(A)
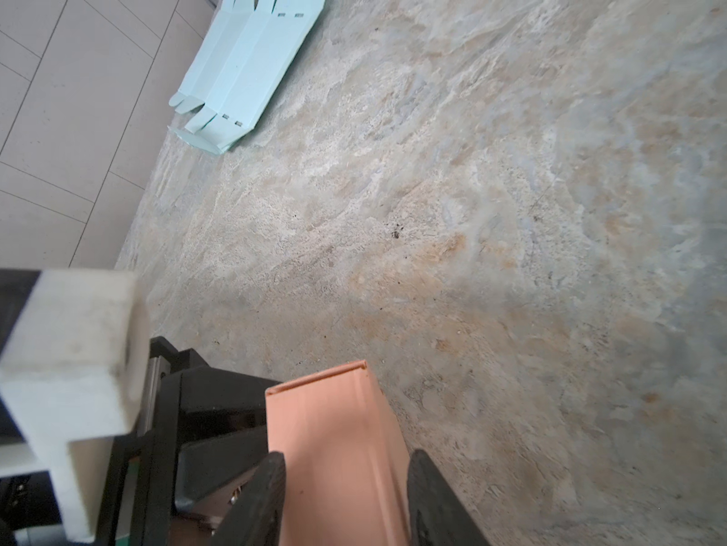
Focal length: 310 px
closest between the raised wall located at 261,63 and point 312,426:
point 312,426
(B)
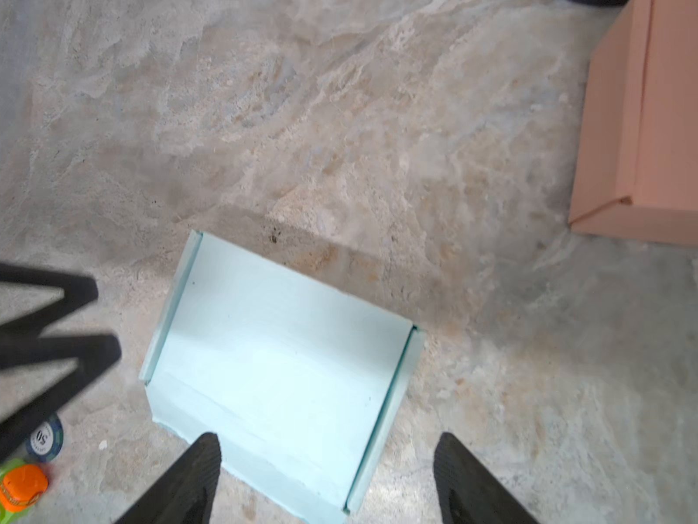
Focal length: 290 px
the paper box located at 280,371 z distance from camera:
0.168 m
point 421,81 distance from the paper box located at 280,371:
0.210 m
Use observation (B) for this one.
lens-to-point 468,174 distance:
0.211 m
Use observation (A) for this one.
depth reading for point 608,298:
0.161 m
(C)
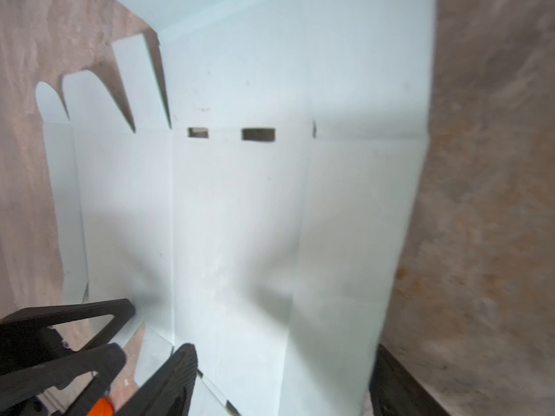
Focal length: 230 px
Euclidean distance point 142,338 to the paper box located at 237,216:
0.159 m
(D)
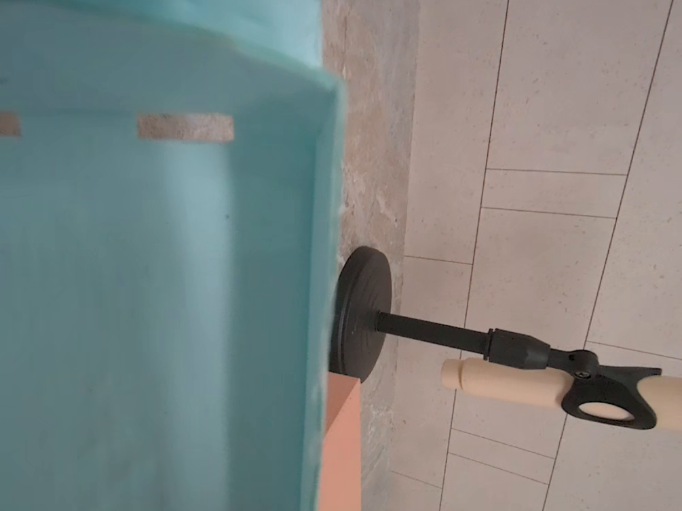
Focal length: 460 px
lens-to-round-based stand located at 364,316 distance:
0.379 m
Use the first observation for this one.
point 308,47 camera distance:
0.374 m
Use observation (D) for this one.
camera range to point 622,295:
0.490 m
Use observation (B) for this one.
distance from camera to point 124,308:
0.232 m
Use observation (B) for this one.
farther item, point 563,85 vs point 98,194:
point 98,194
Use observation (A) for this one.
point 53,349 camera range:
0.058 m
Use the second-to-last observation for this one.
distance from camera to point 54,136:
0.239 m
